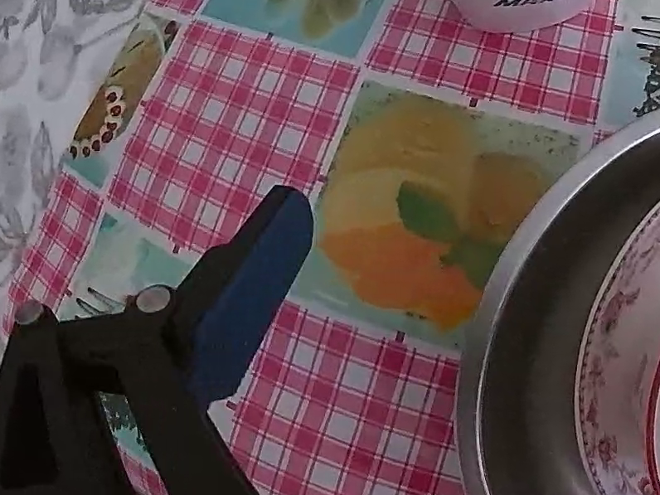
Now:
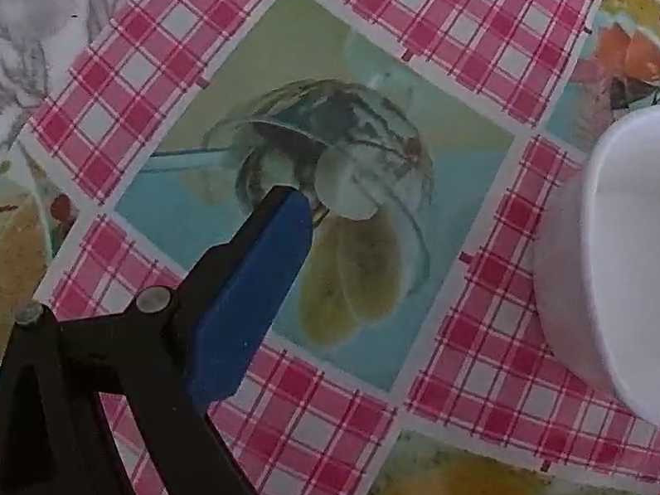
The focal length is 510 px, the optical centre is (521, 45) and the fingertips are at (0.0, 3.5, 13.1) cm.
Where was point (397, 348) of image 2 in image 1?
[360, 33]
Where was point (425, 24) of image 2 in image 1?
out of view
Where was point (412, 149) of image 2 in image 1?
out of view
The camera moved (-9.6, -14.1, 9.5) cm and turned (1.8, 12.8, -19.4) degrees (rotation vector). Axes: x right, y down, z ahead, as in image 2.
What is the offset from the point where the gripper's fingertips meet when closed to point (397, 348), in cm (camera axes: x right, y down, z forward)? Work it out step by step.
In image 1: (360, 33)
Lens distortion: too large to triangulate
Estimated depth ≈ 14.8 cm
Right of the camera ≈ -4.2 cm
Down from the camera ≈ 10.3 cm
Offset = (right, down, depth) − fingertips = (-4.2, 10.3, 14.8) − (0.0, 3.5, 13.1) = (-4.2, 6.8, 1.7) cm
Is that point where the fingertips would close? no
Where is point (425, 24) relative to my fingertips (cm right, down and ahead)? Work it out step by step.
In image 1: out of view, so can't triangulate
Estimated depth ≈ 21.4 cm
Right of the camera = (x − centre x) × depth ÷ focal length = (425 − 521) × 21.4 ÷ 510 = -4.0 cm
Down from the camera = (y − centre y) × depth ÷ focal length = (24 − 45) × 21.4 ÷ 510 = -0.9 cm
Offset = (right, down, depth) − fingertips = (-4.0, -0.9, 21.4) − (0.0, 3.5, 13.1) = (-4.0, -4.4, 8.3) cm
Is that point where the fingertips would close? no
